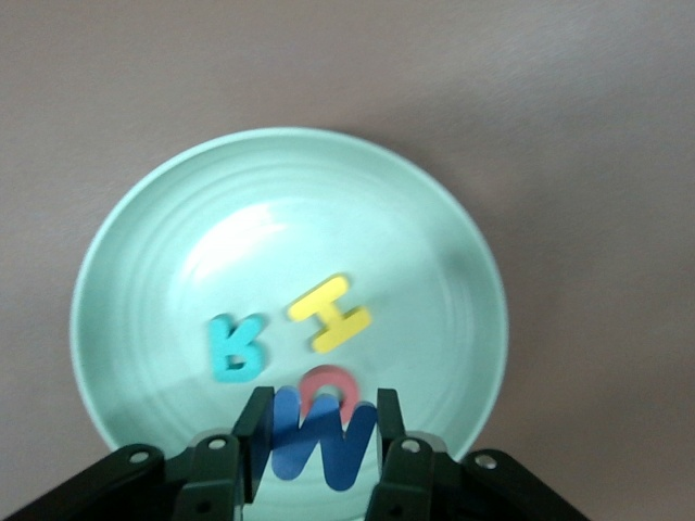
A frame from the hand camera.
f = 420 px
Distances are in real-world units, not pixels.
A straight line from the spot at (118, 477) to the spot at (22, 297) would be 0.158 m long.
A straight line from the spot at (538, 22) to the spot at (7, 244) would be 0.276 m long.
A straight line from the spot at (659, 85) to the spot at (128, 61) would be 0.254 m long.
The spot at (659, 85) sits 0.206 m from the camera.
Of the spot at (22, 297) and the spot at (173, 469), the shallower in depth is the spot at (173, 469).
From the viewpoint of this photo, the spot at (118, 477) is 0.100 m away.
